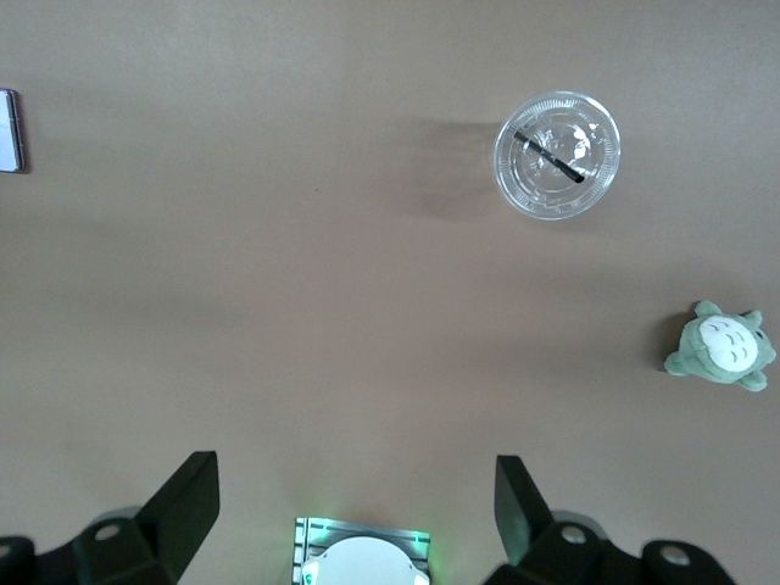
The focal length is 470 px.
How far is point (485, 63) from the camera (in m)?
0.48
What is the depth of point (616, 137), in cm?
36.3
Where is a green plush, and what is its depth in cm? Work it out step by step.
Position in the image: (724, 347)
Opposite edges: (715, 382), (729, 315)
Size in the image = √((729 − 715)² + (382 − 315)²) = 68 px
Real size ≈ 7.5 cm
Distance from the camera = focal length × real size ÷ size in the image = 470 × 7.5 ÷ 68 = 51.8 cm
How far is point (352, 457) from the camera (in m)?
0.64
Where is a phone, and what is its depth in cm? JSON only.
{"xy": [12, 152], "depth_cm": 51.6}
